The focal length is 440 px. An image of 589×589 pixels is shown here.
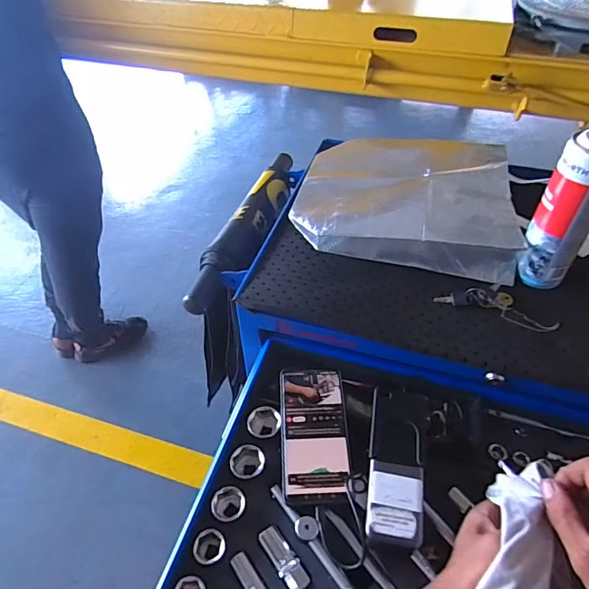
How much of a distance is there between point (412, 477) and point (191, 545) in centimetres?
23.7

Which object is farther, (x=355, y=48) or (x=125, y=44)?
(x=125, y=44)

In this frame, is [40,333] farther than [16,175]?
Yes

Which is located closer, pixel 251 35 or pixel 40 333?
pixel 251 35

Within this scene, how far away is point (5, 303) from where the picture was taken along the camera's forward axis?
1.97 metres

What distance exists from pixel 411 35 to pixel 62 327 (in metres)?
1.45

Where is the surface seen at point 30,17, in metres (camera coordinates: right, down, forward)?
(-0.672, -0.705, 1.127)

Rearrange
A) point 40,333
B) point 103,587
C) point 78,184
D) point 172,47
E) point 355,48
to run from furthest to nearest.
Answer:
point 40,333 > point 78,184 > point 103,587 > point 172,47 > point 355,48

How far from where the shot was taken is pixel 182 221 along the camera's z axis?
2.49 meters

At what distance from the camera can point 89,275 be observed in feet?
5.00

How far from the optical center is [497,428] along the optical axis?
55.2 cm

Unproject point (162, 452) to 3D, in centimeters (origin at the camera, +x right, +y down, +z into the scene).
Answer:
(-42.9, 51.4, 143.9)

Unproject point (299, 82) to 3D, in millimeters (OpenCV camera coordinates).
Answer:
(13, -531, 1107)

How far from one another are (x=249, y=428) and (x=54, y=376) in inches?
54.57

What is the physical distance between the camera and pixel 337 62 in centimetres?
103.5

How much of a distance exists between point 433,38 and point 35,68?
102.2cm

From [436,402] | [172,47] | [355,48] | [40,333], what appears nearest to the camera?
[436,402]

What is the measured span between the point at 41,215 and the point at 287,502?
1.24 metres

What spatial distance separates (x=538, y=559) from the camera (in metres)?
0.38

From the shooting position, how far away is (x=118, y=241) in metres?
2.28

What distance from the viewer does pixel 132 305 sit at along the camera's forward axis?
1.98 meters

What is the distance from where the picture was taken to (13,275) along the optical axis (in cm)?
210.8

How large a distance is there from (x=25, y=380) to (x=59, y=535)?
0.62m
